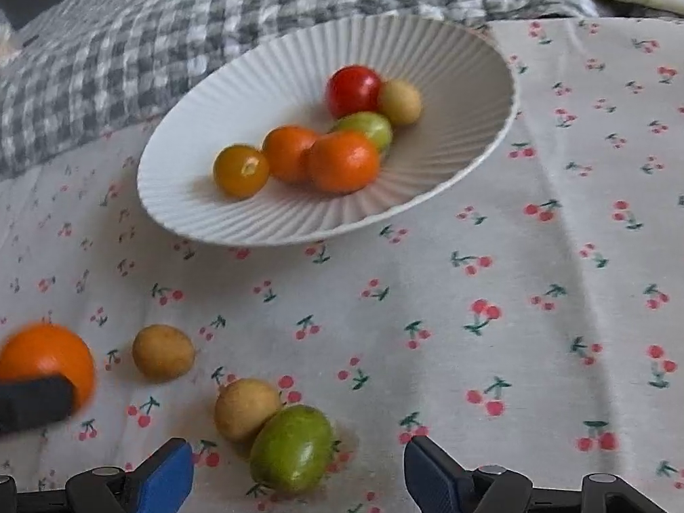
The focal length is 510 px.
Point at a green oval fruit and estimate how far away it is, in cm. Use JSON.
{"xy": [291, 448], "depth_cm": 17.3}
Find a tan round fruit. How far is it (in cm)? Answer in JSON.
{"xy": [245, 410], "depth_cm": 19.0}
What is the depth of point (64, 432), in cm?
23.5
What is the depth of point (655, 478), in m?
0.138
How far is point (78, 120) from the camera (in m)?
0.395
